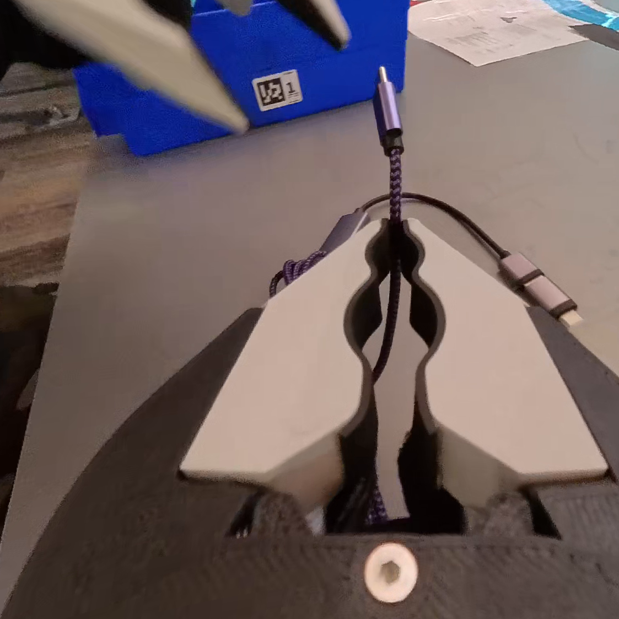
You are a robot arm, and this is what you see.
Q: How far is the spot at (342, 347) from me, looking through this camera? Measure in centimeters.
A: 8.5 centimeters
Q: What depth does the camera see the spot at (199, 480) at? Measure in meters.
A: 0.070 meters
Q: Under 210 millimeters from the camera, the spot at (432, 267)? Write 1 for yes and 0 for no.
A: 1
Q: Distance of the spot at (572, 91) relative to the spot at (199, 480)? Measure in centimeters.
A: 48.0 centimeters
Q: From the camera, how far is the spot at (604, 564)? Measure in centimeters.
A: 4.7 centimeters
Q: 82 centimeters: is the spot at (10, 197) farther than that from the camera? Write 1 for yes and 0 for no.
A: 1
